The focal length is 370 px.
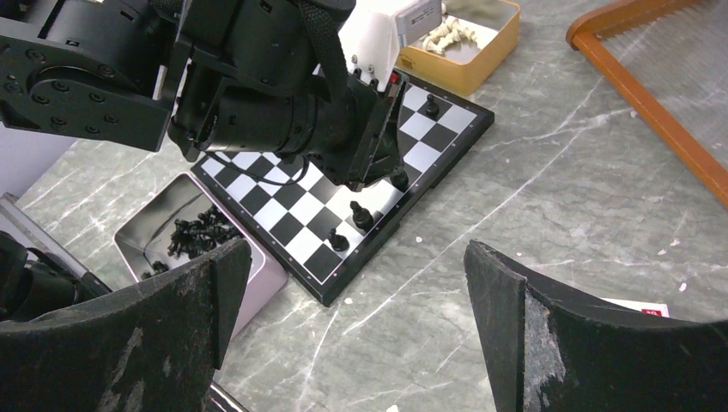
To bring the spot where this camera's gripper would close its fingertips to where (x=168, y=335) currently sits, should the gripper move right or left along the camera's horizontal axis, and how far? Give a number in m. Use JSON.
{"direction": "left", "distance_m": 0.044}

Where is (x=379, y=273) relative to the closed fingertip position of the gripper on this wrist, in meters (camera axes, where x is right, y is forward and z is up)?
(0.014, 0.230, -0.052)

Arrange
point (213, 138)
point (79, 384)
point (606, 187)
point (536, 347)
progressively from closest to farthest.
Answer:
1. point (79, 384)
2. point (536, 347)
3. point (213, 138)
4. point (606, 187)

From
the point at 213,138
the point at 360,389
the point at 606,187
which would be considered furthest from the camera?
the point at 606,187

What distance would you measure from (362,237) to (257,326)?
143 mm

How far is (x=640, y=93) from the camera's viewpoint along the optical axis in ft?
1.23

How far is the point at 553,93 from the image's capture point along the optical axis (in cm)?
43.0

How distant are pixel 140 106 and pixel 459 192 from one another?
30.4cm

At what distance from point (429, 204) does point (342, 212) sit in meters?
0.10

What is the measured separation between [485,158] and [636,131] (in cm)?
15.3

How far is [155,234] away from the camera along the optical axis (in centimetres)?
47.3

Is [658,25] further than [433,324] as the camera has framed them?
Yes

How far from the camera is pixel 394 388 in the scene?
12.78 inches

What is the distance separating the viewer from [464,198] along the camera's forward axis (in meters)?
0.40

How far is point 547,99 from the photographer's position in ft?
1.41

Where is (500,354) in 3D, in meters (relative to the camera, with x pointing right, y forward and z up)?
(0.039, 0.110, -0.044)

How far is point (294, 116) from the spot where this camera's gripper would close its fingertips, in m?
0.12

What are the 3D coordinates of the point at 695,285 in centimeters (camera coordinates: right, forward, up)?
(26.8, 30.4, -6.7)

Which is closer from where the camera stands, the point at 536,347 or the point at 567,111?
the point at 536,347

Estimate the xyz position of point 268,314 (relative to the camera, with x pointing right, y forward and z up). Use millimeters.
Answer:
(-107, 388, -115)

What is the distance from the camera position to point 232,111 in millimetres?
207

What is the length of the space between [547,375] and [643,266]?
0.31 metres

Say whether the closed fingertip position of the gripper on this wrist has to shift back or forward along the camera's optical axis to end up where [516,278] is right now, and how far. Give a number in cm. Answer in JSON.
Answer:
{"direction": "back", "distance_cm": 5.0}

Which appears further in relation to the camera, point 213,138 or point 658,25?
point 658,25

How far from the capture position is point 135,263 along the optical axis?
43.3 centimetres

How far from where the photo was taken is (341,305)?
0.37 m

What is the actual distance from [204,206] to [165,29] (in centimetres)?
30.5
